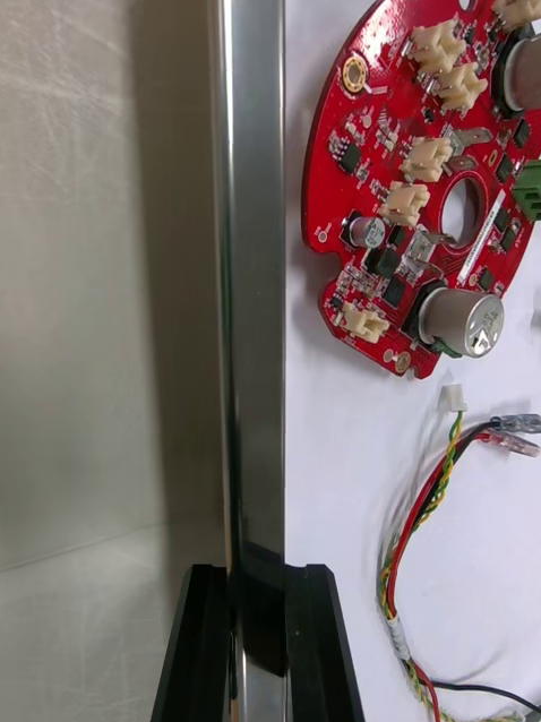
[request] Guess how far the board at (423, 191) is from the lens. A rough figure will do.
[reply] Approximately 0.10 m.
[request] Going by depth from the camera, is the spot at pixel (395, 654) the nearer one relative to the spot at pixel (397, 66)?
[reply] No.
[request] Need to know the nearer one: the spot at pixel (524, 327) or the spot at pixel (140, 458).
[reply] The spot at pixel (140, 458).
[request] How far does the camera sit from the spot at pixel (372, 45)? A rough figure will do.
[reply] Approximately 0.09 m.
